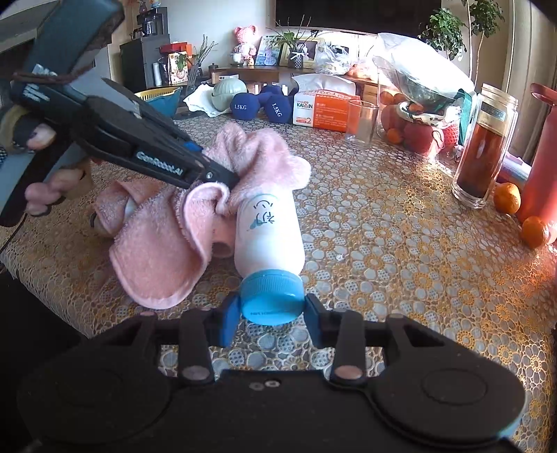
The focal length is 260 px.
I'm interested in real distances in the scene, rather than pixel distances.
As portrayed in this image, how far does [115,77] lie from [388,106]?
3140 mm

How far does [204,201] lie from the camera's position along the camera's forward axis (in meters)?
0.198

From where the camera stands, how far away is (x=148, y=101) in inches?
17.27

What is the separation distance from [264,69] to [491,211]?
1862mm

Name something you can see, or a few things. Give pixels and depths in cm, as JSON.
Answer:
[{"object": "pink towel", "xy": [174, 244], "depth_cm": 19.2}, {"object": "white bottle", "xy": [266, 230], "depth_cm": 15.9}, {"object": "blue cap", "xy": [271, 296], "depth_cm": 12.9}]

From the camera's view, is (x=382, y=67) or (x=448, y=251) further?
(x=382, y=67)

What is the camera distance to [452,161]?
16.53 inches

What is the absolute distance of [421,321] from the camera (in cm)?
17.2

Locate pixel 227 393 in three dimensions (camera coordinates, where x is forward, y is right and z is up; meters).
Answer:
(0.049, -0.010, -0.034)

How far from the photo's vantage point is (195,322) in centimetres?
8.6

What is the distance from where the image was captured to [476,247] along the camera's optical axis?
23.4cm

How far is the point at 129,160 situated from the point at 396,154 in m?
0.429

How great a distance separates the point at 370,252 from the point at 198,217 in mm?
155

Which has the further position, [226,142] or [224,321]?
[226,142]

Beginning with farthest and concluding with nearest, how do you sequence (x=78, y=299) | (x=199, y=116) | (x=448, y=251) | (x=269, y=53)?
(x=269, y=53), (x=199, y=116), (x=448, y=251), (x=78, y=299)

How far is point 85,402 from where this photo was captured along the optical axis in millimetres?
36

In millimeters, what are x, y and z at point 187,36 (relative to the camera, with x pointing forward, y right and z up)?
(1898, -861, 2004)

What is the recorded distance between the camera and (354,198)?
0.298 metres
